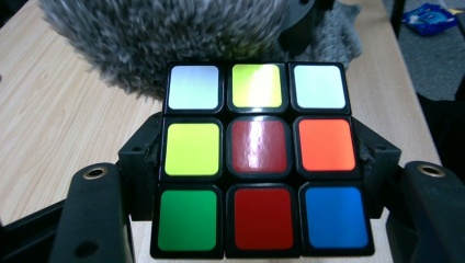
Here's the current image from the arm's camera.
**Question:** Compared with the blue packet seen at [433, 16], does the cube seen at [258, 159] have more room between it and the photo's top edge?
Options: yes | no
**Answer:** yes

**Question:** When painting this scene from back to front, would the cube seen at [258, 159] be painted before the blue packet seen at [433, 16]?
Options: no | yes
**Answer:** no

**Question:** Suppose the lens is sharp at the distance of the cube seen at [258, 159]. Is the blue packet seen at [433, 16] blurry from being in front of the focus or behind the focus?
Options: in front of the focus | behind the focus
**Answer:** behind the focus

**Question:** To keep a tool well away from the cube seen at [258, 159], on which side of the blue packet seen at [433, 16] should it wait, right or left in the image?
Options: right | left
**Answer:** right

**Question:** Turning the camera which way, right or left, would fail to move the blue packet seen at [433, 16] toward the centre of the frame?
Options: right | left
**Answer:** left

